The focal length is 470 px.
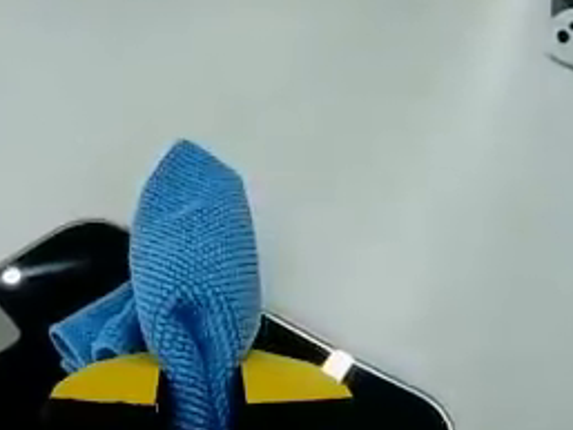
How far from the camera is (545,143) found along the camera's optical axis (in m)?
0.29

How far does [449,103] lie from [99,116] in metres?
0.24

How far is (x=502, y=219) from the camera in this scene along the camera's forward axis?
0.22 metres

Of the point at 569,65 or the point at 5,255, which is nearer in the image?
the point at 5,255

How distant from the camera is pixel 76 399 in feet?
0.26

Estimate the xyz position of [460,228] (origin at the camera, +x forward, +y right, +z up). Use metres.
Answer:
(0.210, 0.082, -0.008)

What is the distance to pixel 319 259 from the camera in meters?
0.19

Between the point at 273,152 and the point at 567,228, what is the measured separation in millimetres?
165

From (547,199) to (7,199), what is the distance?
0.28m

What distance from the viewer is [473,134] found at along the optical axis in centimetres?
28.4

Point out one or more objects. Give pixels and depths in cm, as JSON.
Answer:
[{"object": "large white table", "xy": [382, 159], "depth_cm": 24.9}]

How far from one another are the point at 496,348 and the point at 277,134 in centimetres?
16.2

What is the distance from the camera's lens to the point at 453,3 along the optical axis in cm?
60.0

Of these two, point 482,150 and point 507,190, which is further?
point 482,150

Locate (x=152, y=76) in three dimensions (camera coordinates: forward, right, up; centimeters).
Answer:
(30.6, -9.1, 9.5)

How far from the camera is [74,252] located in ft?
0.54

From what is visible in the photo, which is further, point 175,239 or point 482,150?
point 482,150

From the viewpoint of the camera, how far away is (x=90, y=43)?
35.3 centimetres
